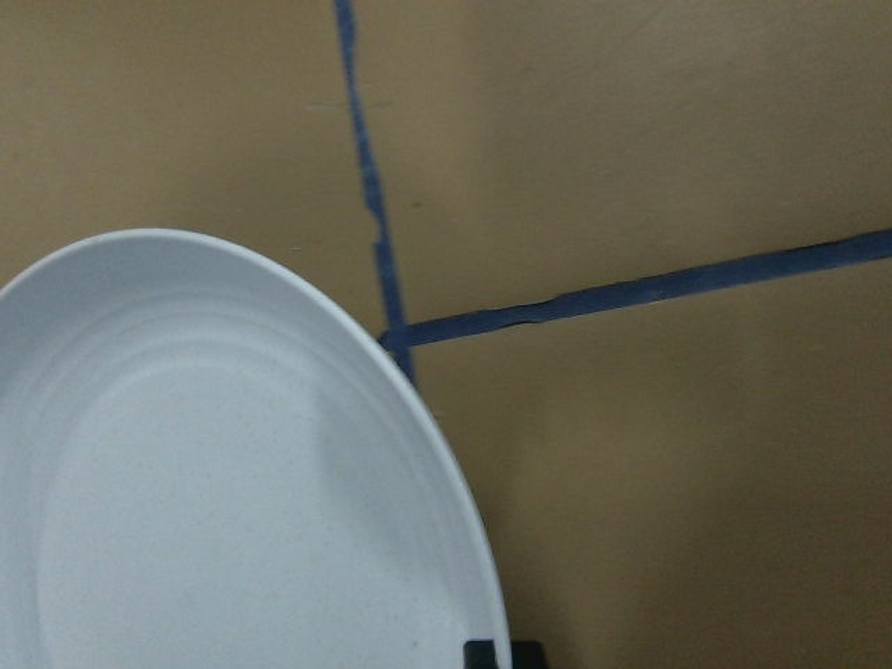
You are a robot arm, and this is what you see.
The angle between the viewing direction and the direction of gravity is 21 degrees.
